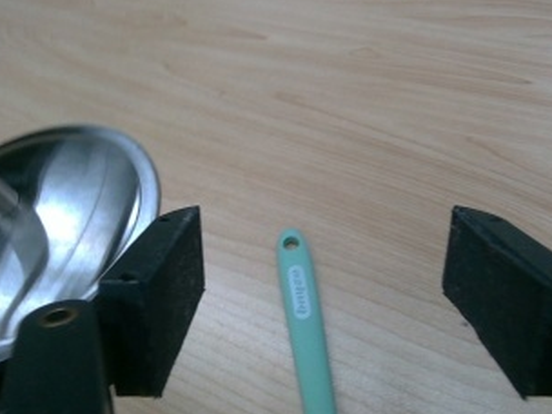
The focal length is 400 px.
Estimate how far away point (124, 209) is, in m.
0.208
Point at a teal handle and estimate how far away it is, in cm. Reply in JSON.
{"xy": [293, 256], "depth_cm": 17.6}
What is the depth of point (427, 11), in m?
0.281
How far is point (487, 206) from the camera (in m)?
0.188
